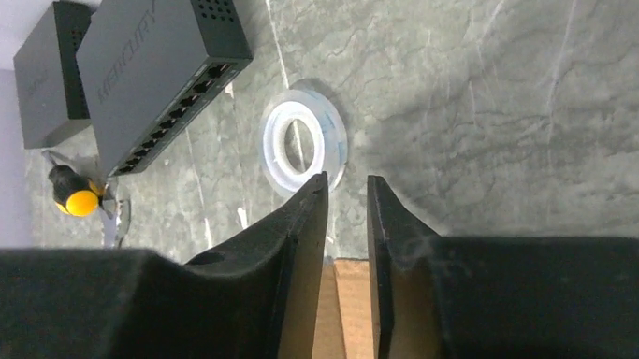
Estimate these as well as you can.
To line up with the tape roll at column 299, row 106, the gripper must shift left.
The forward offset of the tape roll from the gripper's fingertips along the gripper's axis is 40 mm.
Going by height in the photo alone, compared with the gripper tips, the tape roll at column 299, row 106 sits higher.
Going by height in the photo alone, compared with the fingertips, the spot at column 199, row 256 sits lower.
